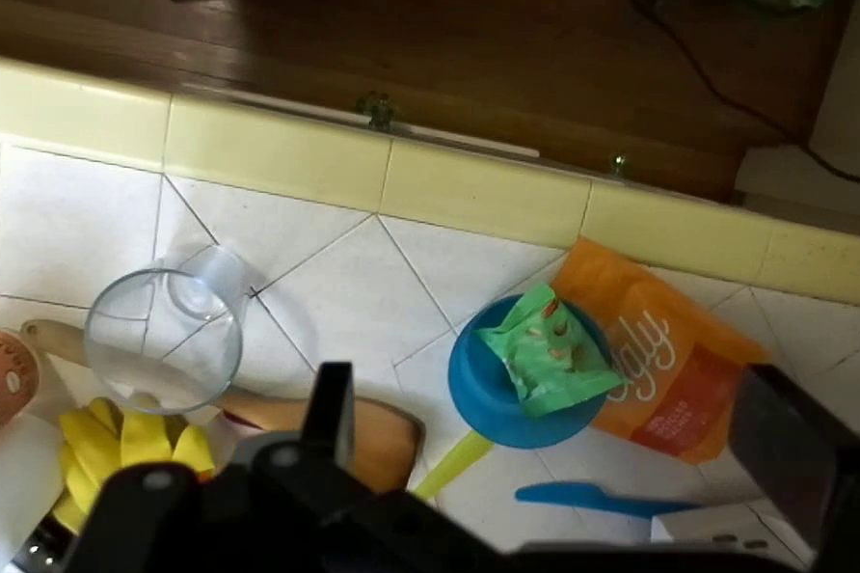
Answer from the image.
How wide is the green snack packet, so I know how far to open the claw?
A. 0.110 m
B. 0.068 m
B
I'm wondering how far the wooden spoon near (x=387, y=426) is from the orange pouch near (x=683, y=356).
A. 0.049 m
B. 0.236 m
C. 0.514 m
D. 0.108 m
B
